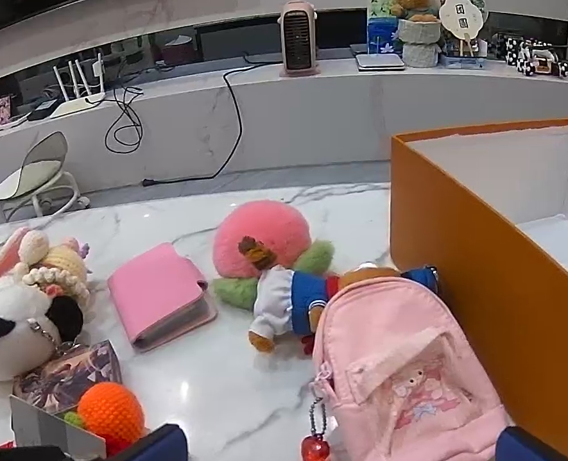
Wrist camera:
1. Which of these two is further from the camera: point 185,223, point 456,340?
Point 185,223.
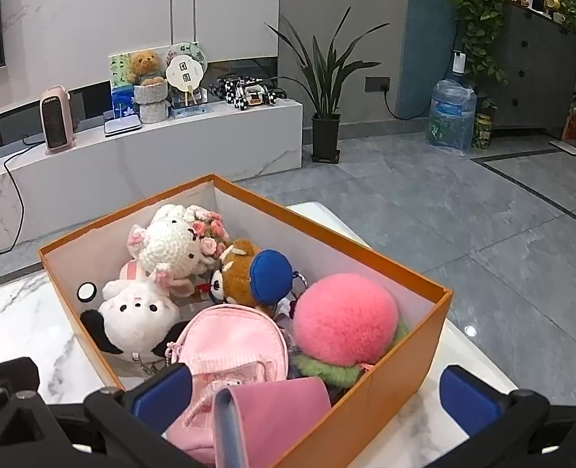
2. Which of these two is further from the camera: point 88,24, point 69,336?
Point 88,24.
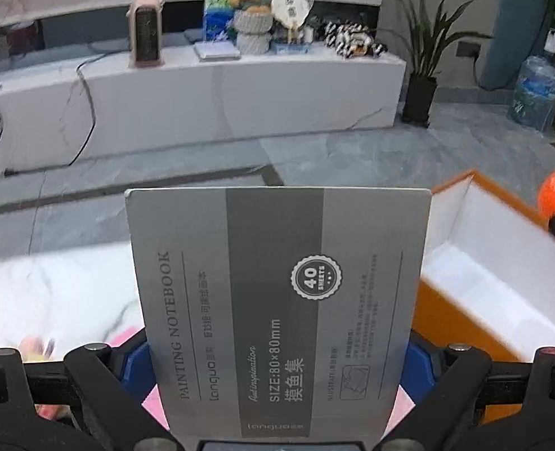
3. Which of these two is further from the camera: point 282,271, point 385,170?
Point 385,170.
